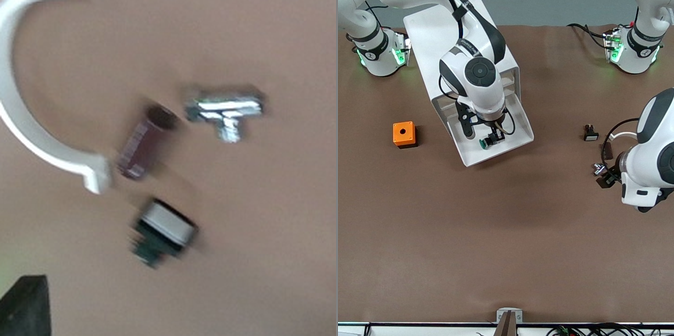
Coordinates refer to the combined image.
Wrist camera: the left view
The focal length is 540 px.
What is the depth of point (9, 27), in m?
0.445
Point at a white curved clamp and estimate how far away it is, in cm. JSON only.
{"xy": [0, 74], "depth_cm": 45.9}
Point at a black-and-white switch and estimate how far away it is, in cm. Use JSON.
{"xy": [163, 231], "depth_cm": 45.9}
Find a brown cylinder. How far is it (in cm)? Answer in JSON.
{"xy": [145, 143], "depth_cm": 43.5}
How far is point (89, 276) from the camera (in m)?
0.537
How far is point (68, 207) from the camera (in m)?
0.509
